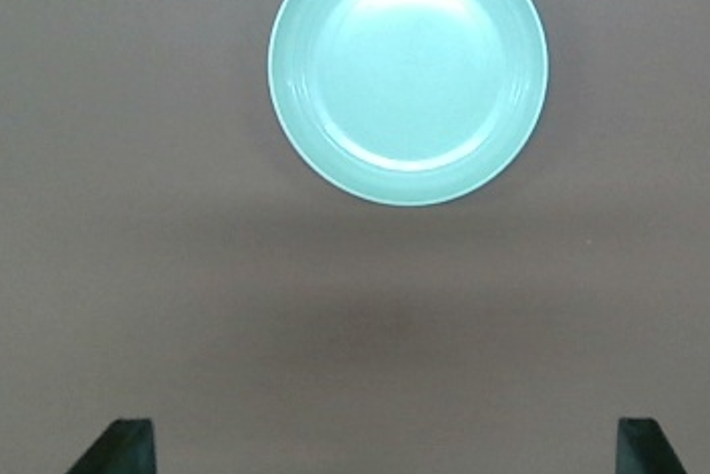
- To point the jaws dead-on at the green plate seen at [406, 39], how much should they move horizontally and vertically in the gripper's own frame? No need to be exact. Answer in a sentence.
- In the end effector's frame, pointing the fingers straight at the green plate seen at [406, 39] calls for a shift of 1 inch to the left and 4 inches up.
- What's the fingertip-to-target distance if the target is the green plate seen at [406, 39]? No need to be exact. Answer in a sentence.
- From the fingertips, the distance to the green plate seen at [406, 39] comes to 17 inches.
